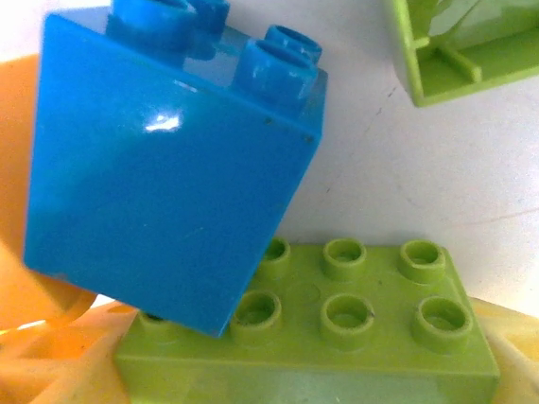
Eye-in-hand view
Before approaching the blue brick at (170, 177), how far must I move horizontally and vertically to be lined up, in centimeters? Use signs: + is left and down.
(1.7, -5.2)

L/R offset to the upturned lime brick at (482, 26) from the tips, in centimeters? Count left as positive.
-2.8

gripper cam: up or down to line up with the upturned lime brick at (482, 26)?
up

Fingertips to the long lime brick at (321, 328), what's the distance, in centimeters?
3.3

